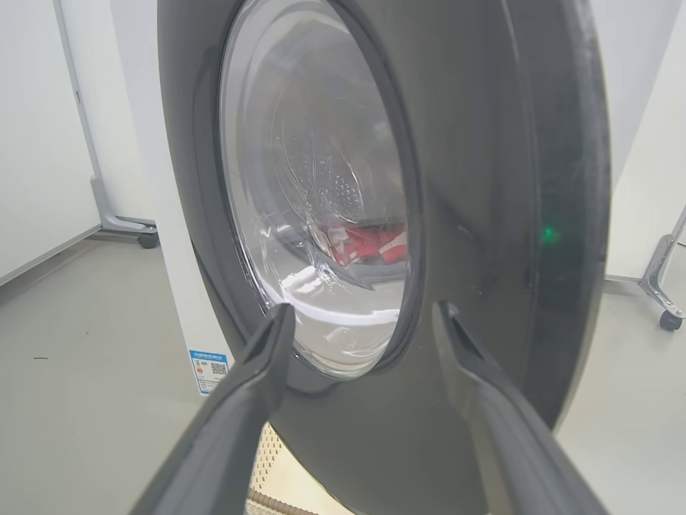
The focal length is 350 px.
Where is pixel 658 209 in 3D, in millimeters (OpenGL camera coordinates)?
(842, 126, -879)

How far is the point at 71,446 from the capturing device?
54.8cm

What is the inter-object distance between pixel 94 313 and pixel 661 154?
1419 mm

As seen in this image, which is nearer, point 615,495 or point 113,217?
point 615,495

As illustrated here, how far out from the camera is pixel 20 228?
859 mm

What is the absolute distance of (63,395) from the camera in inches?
24.77

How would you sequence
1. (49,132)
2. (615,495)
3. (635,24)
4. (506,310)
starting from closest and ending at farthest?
1. (506,310)
2. (635,24)
3. (615,495)
4. (49,132)

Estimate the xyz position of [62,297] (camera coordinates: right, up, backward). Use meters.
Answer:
(-0.687, -0.100, -0.879)

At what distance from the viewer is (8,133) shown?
778mm

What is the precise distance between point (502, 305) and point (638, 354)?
38.61 inches

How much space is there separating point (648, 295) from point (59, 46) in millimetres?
1666

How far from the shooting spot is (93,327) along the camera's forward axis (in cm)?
79.1

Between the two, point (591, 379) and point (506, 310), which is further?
point (591, 379)

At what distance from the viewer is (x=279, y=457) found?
21.19 inches

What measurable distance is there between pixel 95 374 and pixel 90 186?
0.574m

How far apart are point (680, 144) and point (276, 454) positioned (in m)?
1.119

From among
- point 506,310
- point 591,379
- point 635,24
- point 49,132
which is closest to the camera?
point 506,310

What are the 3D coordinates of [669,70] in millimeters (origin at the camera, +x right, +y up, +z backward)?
(731, 420, -718)

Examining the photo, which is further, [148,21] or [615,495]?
[615,495]

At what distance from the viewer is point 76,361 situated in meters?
0.701

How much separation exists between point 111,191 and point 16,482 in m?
0.762

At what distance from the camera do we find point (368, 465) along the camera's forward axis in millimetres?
196

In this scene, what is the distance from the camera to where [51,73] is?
2.688ft
